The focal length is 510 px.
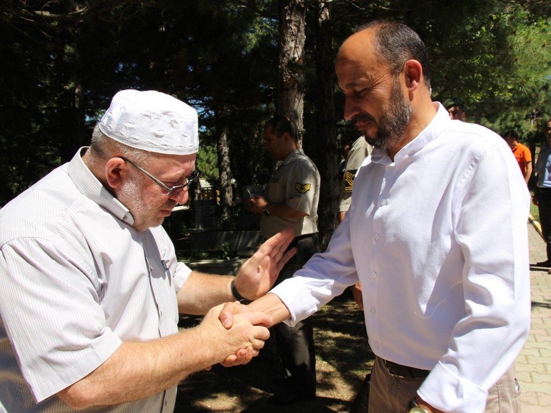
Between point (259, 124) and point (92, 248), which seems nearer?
point (92, 248)

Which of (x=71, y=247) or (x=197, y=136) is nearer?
(x=71, y=247)

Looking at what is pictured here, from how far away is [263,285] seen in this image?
8.33 ft

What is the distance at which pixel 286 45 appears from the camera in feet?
16.6

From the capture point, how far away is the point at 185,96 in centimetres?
844

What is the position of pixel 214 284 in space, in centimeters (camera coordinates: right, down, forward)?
(-30, 38, 250)

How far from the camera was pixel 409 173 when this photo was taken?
1.83 m

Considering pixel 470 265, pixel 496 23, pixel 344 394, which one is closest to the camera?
pixel 470 265

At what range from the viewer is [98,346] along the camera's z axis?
155 centimetres

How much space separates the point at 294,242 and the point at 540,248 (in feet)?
26.3

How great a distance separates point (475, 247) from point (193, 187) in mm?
12788

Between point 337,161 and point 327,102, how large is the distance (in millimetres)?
935

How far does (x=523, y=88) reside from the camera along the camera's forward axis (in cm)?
863

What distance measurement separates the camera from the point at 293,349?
4099 mm

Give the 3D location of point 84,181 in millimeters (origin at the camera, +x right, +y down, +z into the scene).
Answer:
(-670, -88, 1813)

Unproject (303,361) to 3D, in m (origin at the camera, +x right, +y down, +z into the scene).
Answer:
(0.23, 1.25, 4.10)

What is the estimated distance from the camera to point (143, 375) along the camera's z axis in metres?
1.62

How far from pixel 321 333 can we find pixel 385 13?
4.43 metres

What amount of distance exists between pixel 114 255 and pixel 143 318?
0.27 m

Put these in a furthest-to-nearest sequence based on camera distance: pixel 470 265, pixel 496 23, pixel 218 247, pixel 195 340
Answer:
pixel 218 247 → pixel 496 23 → pixel 195 340 → pixel 470 265

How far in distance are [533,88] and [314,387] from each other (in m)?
8.47

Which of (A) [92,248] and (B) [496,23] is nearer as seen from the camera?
(A) [92,248]

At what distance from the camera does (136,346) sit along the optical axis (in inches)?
65.5
